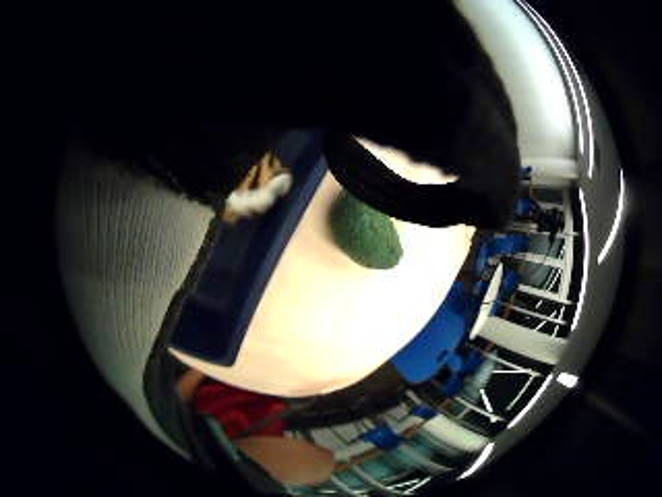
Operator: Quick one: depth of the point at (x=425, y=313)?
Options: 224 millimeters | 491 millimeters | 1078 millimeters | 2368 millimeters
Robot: 491 millimeters
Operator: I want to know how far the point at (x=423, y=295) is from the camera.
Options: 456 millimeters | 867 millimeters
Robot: 456 millimeters
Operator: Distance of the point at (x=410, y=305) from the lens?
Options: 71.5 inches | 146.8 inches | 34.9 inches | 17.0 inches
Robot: 17.0 inches
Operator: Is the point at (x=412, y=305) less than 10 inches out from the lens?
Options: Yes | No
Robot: No
